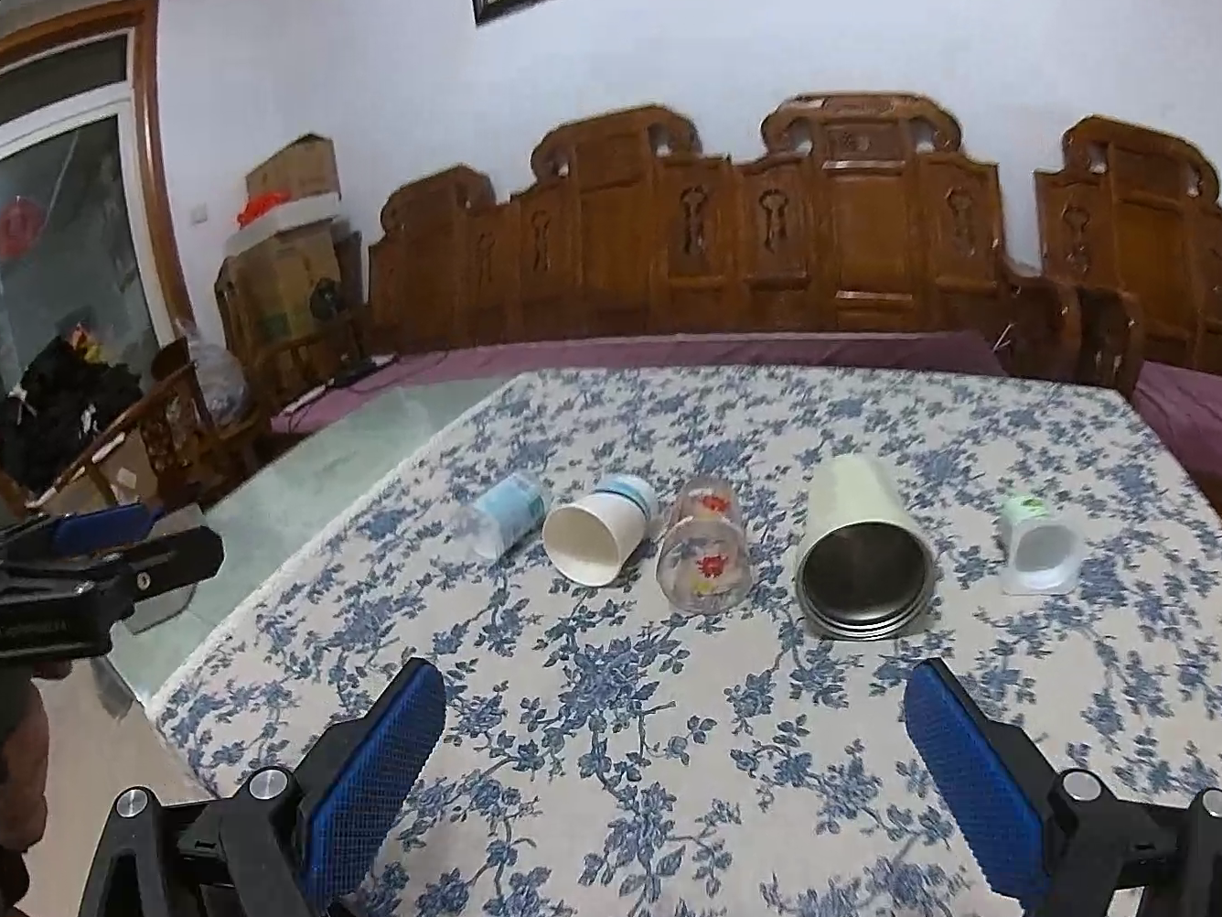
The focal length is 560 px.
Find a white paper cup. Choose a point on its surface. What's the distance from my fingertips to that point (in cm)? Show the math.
Where the fingertips would meet: pixel (679, 663), depth ≈ 12.9 cm
White paper cup: pixel (594, 533), depth ≈ 42.5 cm
Forward = object depth − fingertip depth = 42.5 − 12.9 = 29.6 cm
Right of the fingertips ≈ -6.2 cm
Down from the fingertips ≈ -1.7 cm
Distance = √(forward² + right² + down²) = √(29.6² + (-6.2)² + (-1.7)²) = 30.3 cm
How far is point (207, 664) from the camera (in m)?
0.384
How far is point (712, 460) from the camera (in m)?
0.596
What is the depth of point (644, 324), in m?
1.532
